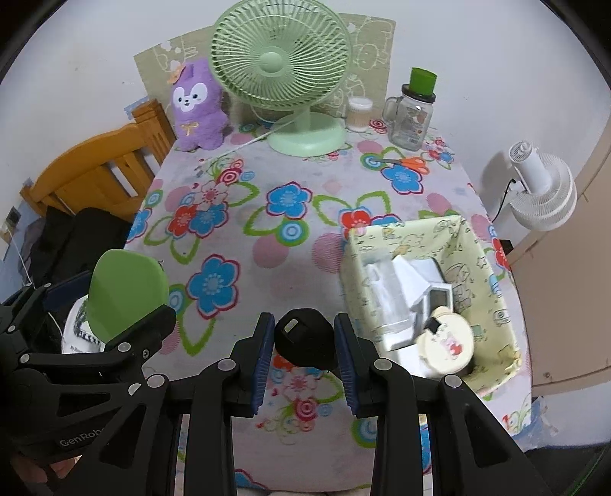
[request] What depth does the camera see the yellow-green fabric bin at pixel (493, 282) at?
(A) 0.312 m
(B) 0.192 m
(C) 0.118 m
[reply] (B) 0.192 m
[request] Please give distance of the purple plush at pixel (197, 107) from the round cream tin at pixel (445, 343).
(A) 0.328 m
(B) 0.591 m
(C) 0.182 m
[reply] (B) 0.591 m
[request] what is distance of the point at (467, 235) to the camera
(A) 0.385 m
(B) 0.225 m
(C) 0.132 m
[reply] (B) 0.225 m
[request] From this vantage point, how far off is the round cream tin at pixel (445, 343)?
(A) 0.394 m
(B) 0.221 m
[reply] (B) 0.221 m
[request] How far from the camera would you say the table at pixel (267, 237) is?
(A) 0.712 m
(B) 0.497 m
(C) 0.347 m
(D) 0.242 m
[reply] (C) 0.347 m
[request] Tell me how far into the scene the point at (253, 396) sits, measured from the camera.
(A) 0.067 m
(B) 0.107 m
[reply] (A) 0.067 m
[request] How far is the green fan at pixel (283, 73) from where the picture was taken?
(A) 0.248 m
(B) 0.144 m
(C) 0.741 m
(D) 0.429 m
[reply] (A) 0.248 m
